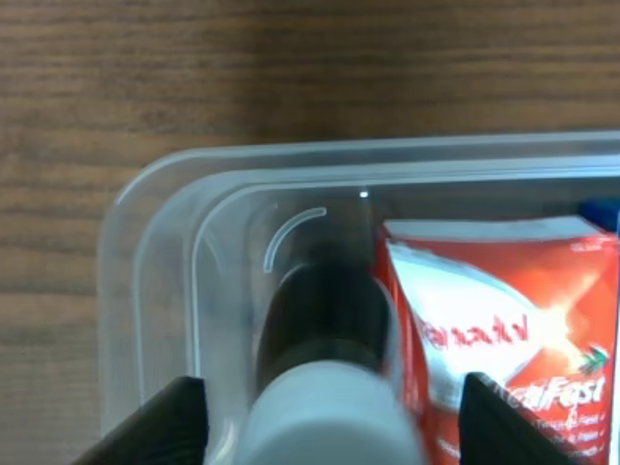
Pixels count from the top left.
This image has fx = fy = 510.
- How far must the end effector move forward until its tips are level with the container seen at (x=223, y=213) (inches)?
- 3.9 inches
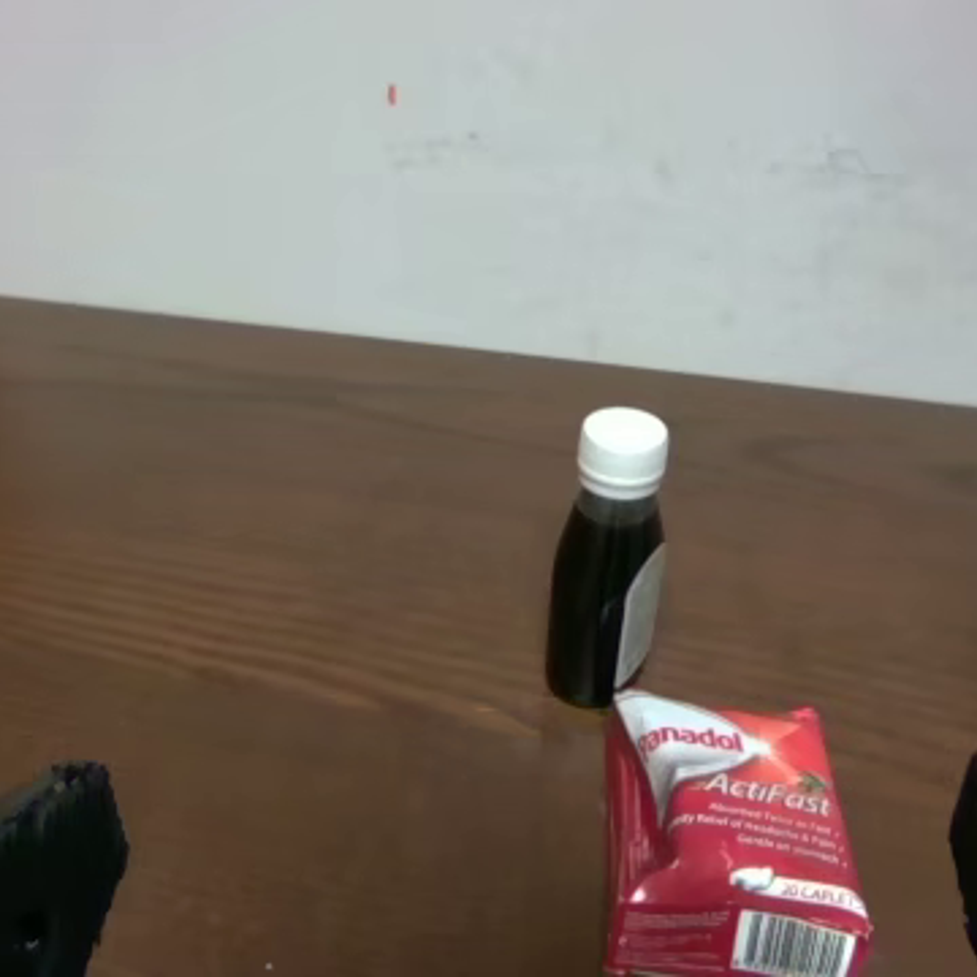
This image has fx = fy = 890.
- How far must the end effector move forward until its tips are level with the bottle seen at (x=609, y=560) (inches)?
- 7.7 inches
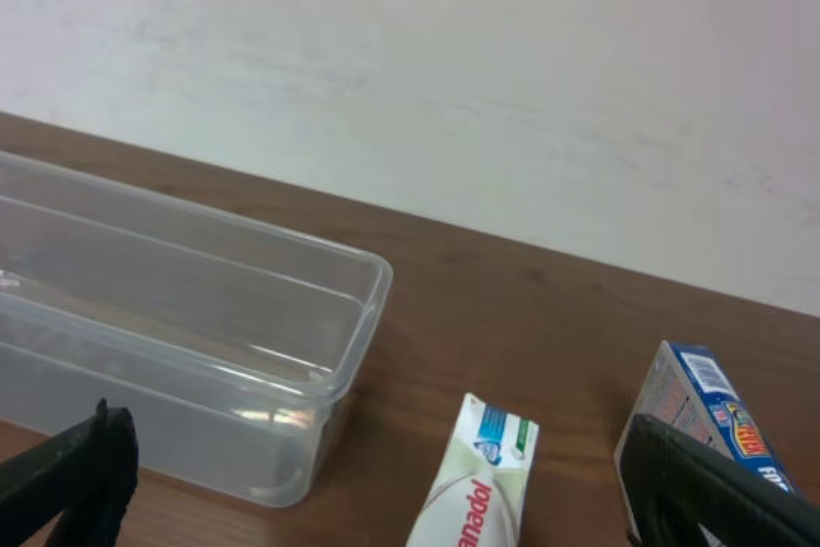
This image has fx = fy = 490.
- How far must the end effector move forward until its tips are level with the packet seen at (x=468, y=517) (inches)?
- 3.9 inches
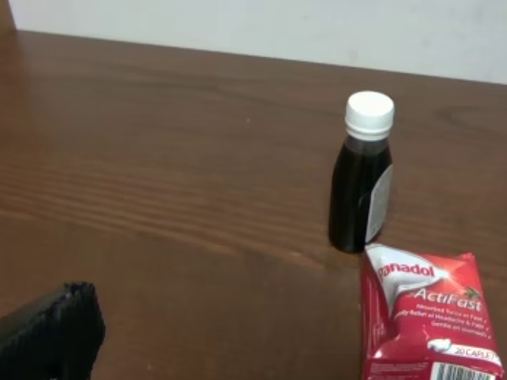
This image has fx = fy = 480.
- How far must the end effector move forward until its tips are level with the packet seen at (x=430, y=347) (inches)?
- 3.8 inches
